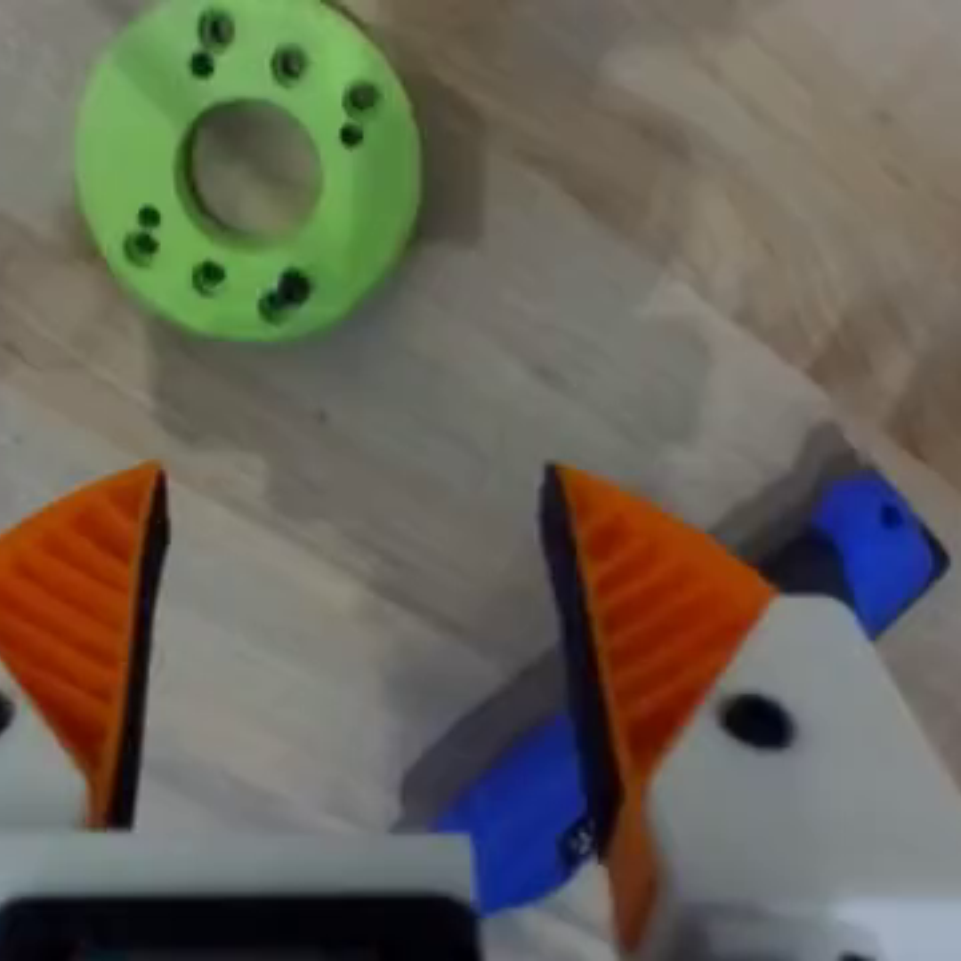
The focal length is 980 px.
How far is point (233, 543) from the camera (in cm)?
31.8
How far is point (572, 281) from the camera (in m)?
0.28
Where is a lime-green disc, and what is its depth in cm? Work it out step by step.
Pixel: (209, 54)
Endpoints: (78, 170), (420, 170)
Apparent size = 420 − 78 = 342 px
True size ≈ 8.7 cm
Distance from the camera = focal length × true size ÷ apparent size = 980 × 8.7 ÷ 342 = 24.9 cm
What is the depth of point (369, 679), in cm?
34.4
